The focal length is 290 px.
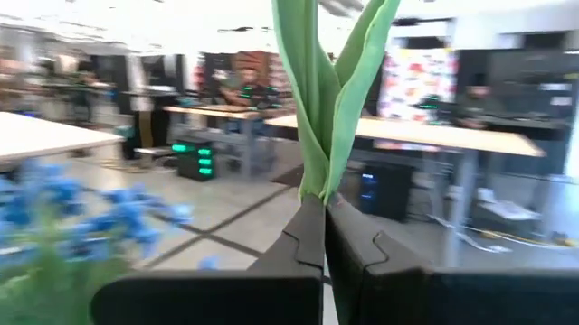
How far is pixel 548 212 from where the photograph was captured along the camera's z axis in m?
2.955

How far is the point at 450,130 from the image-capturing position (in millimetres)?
2384

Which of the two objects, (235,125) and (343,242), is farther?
(235,125)

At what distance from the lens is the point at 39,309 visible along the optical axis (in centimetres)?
27.3

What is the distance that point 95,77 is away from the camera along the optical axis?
4325 millimetres

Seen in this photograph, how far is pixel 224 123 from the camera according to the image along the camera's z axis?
11.954ft

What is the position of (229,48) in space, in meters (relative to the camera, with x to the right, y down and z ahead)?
(-0.876, -1.668, 4.368)

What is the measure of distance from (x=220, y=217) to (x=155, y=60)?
2313mm

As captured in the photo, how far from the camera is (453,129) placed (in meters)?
2.426

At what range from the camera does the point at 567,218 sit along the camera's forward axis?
285.6 centimetres

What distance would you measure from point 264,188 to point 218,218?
814mm

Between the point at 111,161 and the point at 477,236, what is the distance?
431.4cm

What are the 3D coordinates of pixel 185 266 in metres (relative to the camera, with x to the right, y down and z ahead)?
(-0.670, 0.697, 1.901)

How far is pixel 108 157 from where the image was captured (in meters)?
4.120

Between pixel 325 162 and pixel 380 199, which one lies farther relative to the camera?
pixel 380 199

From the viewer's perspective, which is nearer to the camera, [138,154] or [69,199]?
[69,199]

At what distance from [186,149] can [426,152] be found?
2577 millimetres
